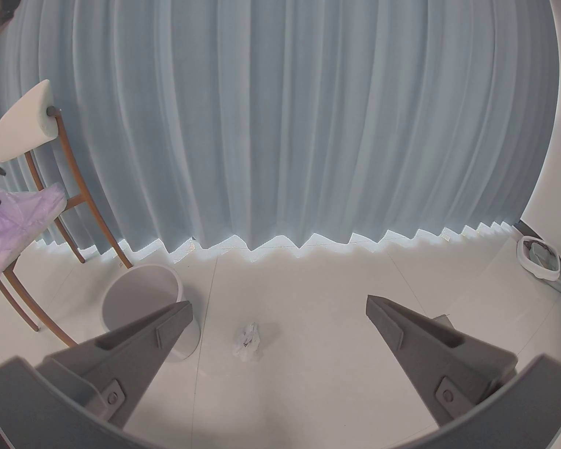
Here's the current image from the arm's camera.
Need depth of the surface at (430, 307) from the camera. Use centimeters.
54.7 cm.
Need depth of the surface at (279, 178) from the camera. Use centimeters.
Close to 70.2 cm.
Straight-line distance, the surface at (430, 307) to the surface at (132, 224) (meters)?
About 1.231 m, straight-line.
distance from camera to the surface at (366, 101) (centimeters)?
Roughly 48.9 cm from the viewpoint.
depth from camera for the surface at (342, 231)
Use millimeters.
The depth is 799 mm.
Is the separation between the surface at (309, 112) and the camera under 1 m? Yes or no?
Yes.
